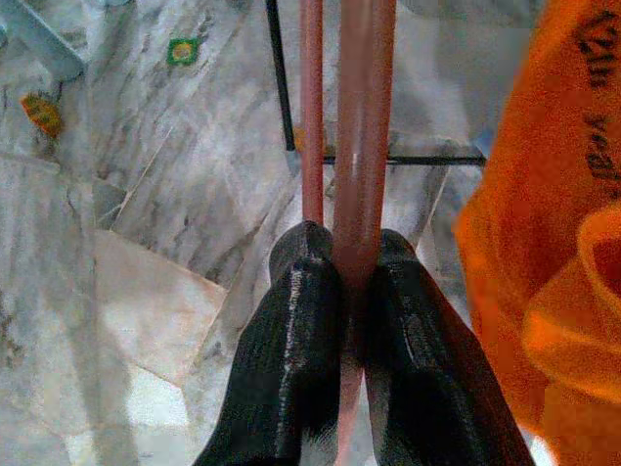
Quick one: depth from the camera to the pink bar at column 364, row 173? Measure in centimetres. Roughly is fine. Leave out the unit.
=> 7
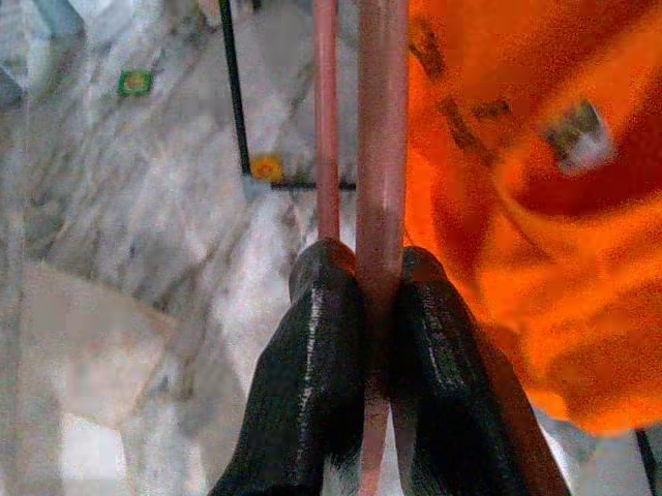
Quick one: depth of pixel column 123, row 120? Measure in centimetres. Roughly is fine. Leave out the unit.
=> 91
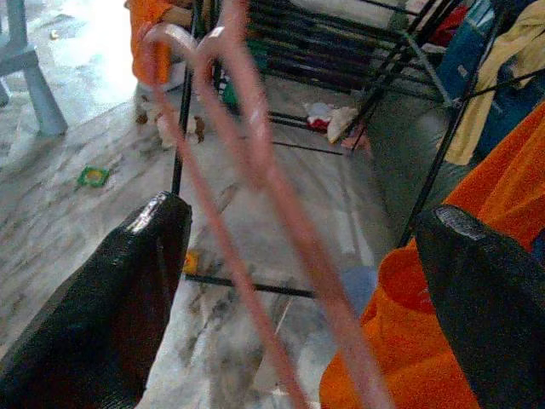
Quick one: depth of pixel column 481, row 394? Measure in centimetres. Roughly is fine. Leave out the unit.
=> 7
